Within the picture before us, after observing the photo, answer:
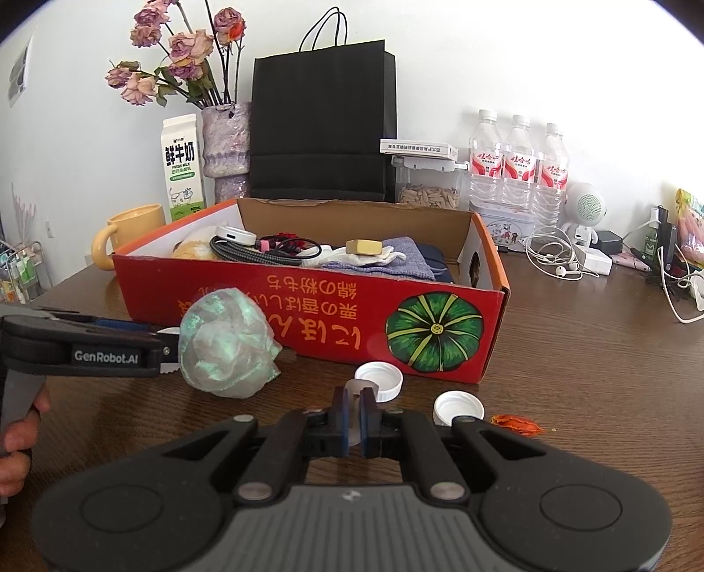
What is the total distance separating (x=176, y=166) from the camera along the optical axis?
51.5 cm

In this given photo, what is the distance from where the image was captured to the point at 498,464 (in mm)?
61

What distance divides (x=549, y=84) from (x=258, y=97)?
53.9 cm

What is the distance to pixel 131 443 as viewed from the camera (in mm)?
157

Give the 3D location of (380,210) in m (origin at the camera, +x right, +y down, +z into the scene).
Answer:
(0.034, -0.133, 0.387)

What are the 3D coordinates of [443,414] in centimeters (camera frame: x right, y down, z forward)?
(5.2, 5.6, 17.8)

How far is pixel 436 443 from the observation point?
75 mm

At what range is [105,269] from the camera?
37.1cm

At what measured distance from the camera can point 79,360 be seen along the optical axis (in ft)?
0.34

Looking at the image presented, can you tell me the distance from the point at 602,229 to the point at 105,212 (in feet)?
4.63

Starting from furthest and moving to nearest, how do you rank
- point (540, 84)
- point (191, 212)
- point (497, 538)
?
point (191, 212), point (540, 84), point (497, 538)

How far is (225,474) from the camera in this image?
64 millimetres

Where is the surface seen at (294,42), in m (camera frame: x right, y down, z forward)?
(-0.120, -0.565, 0.487)

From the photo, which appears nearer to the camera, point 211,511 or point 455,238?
point 211,511

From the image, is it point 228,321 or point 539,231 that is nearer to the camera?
point 228,321

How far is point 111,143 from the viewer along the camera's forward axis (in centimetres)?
71.0

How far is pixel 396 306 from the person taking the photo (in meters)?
0.19

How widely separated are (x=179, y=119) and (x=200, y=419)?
23.92 inches

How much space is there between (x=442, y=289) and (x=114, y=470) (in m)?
0.17

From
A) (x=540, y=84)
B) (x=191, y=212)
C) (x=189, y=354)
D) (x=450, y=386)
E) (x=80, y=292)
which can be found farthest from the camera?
(x=191, y=212)

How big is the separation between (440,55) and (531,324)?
516 millimetres

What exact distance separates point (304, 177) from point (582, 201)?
0.49 meters
